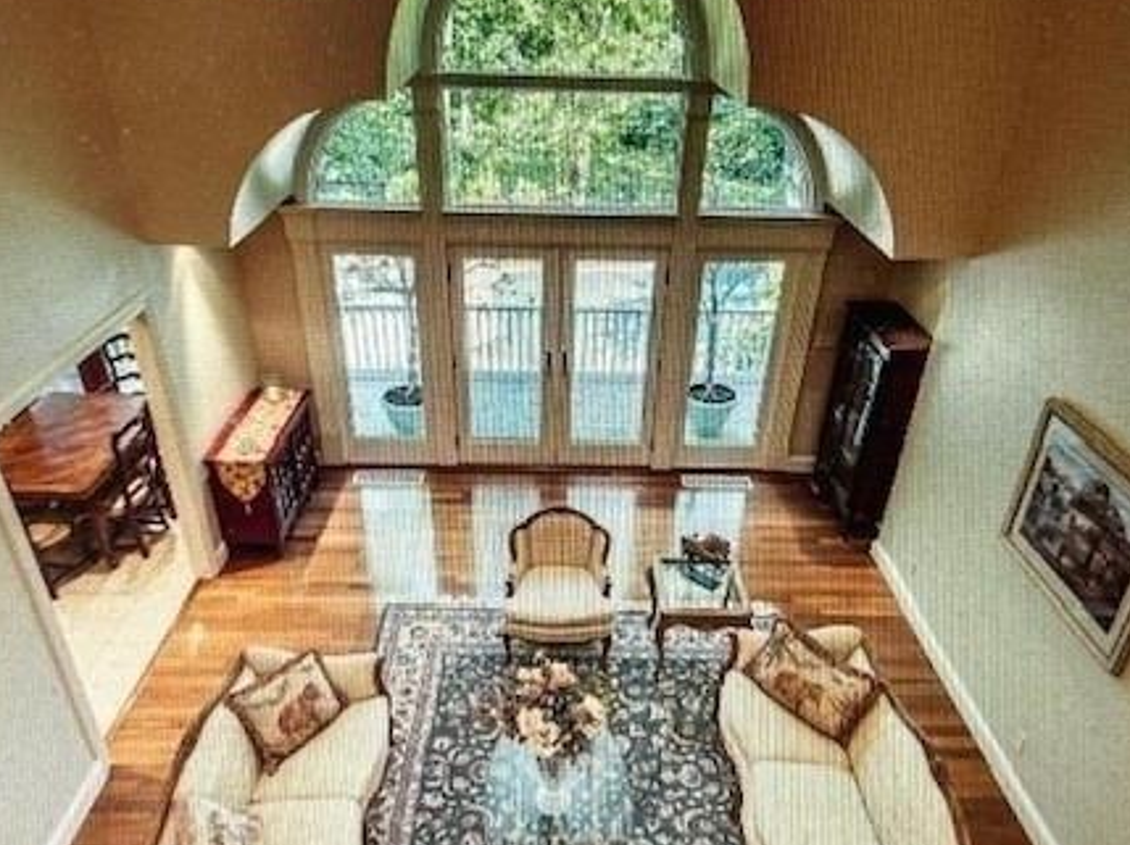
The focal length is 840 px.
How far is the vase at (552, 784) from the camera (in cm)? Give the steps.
Edges: (554, 759), (551, 817)
True size: about 30.4 cm
Apparent size = sqrt((554 - 551)^2 + (817 - 759)^2) = 58 px
Depth = focal length * true size / apparent size = 840 * 30.4 / 58 = 440.3 cm
